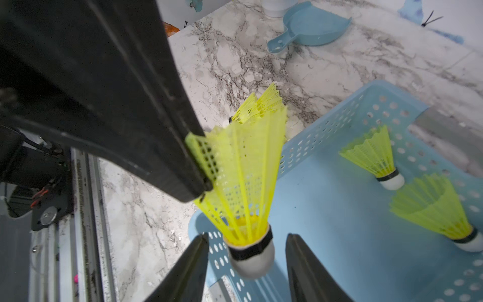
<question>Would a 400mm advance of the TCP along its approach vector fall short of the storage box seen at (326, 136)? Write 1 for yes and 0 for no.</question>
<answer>0</answer>
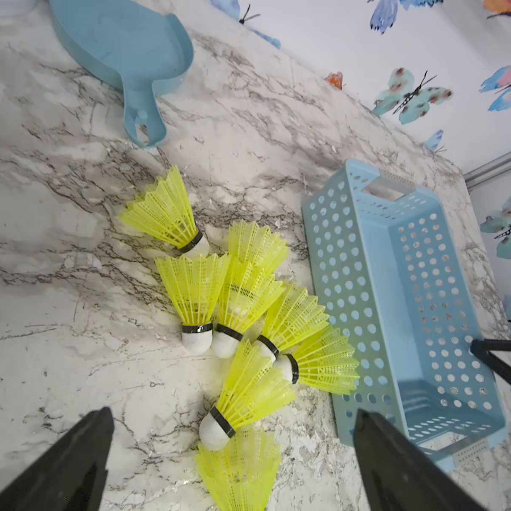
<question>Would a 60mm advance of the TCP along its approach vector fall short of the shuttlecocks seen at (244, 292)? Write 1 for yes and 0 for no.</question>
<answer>1</answer>
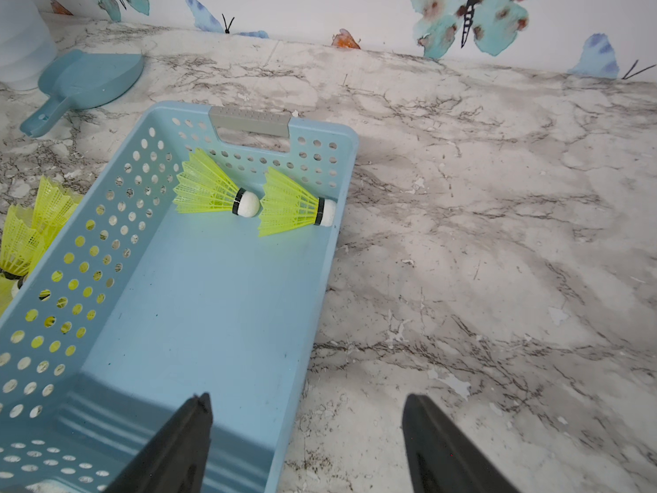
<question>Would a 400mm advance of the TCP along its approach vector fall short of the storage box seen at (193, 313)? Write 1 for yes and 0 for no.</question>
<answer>0</answer>
